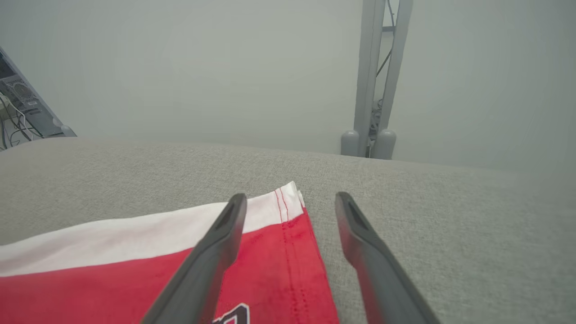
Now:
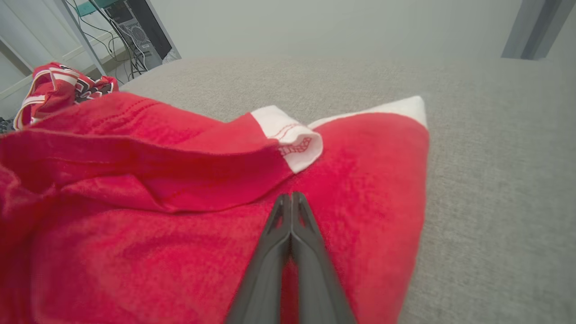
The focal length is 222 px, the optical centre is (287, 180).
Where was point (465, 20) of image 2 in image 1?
[342, 102]
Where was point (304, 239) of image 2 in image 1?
moved
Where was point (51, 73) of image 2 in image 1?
out of view
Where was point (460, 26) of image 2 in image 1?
[338, 106]
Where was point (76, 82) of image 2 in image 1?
out of view
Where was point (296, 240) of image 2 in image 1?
moved
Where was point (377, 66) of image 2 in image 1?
[223, 182]
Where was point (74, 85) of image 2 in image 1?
out of view
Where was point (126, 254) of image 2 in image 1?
out of view
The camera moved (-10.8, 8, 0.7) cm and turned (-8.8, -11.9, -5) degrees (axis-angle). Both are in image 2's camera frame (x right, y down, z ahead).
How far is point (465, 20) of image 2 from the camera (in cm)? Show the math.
In image 1: (342, 102)
Lens distortion: too large to triangulate
Estimated depth ≈ 39.0 cm
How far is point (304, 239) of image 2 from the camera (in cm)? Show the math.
In image 1: it moved, so can't triangulate
Estimated depth ≈ 7.7 cm
